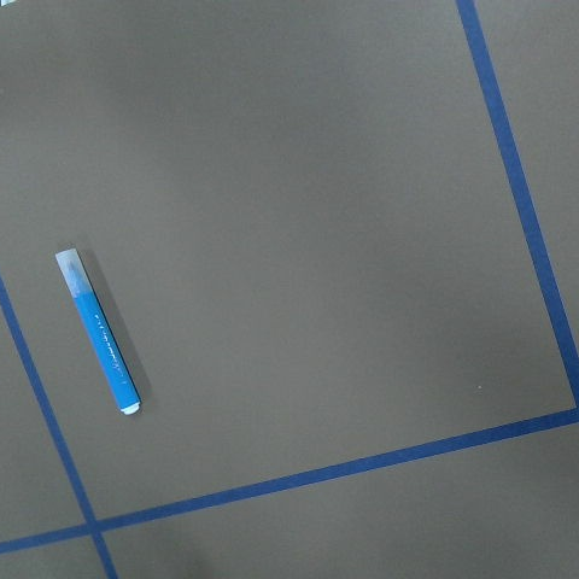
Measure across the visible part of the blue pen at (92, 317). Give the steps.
Actual size ≈ 13.3 cm
Edges: (65, 251), (133, 412)
Size in the image = √((133 - 65)² + (412 - 251)²) = 175 px
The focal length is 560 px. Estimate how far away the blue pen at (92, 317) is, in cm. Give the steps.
Depth = focal length × actual size / size in the image = 560 × 13.3 / 175 = 42.6 cm
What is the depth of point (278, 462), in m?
0.42
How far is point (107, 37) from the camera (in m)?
0.40
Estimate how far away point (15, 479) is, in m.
0.47
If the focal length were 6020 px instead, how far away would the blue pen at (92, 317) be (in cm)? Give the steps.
Depth = focal length × actual size / size in the image = 6020 × 13.3 / 175 = 457.5 cm
